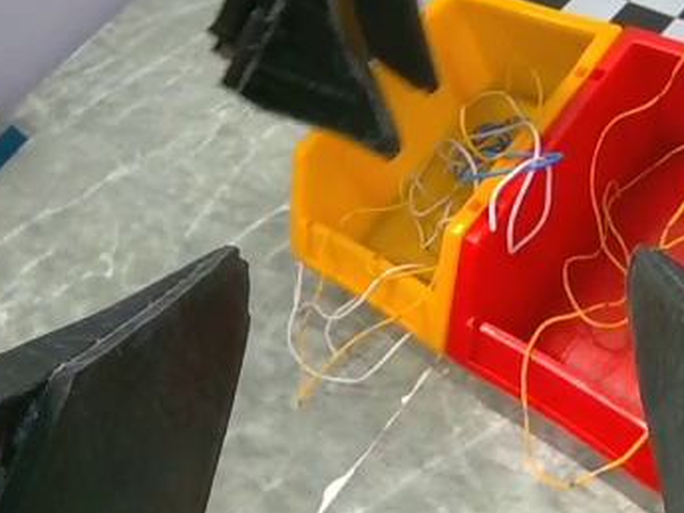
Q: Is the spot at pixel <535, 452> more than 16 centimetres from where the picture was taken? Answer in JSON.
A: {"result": true}
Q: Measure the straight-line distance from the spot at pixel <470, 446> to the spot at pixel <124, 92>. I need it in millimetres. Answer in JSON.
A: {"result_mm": 443}
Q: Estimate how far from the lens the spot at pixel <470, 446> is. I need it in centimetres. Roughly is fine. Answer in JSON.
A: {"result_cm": 38}
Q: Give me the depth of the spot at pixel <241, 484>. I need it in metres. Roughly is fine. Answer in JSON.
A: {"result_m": 0.43}
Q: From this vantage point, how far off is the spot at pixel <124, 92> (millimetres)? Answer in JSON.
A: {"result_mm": 672}
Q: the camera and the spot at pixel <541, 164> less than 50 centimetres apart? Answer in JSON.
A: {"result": true}
